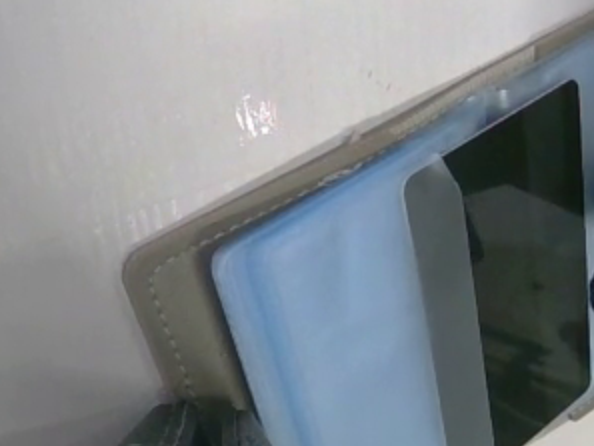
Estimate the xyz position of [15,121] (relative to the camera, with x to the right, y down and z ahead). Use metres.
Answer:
(-0.042, -0.015, 0.115)

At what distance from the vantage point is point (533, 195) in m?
0.178

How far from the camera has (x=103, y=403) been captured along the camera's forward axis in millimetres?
135

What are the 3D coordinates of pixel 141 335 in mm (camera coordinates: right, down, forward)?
(-28, 20, 136)

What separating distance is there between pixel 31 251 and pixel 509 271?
0.106 metres

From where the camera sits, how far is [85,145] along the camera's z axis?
0.123 meters

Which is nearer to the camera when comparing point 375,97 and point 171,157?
point 171,157

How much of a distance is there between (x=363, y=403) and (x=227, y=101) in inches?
2.61

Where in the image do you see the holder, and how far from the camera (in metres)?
[333, 345], 0.150 metres

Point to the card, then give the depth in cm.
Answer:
(523,285), 18.2 cm

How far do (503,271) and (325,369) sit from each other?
51 mm

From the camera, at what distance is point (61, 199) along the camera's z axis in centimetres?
12.2

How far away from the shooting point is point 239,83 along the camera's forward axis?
0.448 ft

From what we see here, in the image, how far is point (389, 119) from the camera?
6.22 inches

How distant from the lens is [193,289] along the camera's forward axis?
136 mm

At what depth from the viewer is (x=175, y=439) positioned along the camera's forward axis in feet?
0.399

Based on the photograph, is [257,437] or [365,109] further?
[365,109]

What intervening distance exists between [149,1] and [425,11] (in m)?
0.057

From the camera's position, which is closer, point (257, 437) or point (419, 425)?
point (257, 437)
